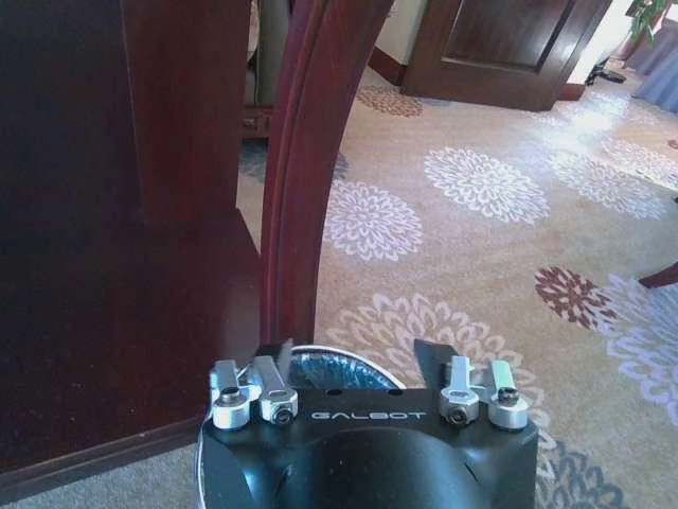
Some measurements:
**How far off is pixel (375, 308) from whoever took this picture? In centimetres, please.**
87.6 cm, roughly.

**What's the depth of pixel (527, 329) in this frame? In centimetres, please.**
Looks like 92.0 cm.

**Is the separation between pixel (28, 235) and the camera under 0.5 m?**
nope

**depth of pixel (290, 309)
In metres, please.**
0.532 m or so.

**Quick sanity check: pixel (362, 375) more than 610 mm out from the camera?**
nope

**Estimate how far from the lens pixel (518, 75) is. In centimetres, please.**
The camera is 196.2 cm from pixel (518, 75).

